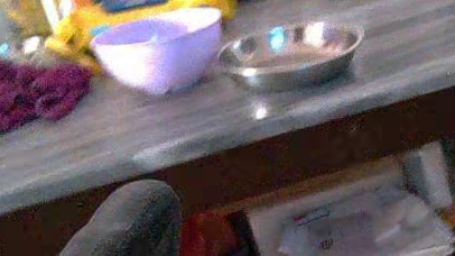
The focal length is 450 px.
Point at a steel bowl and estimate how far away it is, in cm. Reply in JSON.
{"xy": [281, 58], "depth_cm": 50.4}
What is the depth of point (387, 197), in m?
1.000
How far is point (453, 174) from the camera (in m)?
1.024
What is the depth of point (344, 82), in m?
0.438
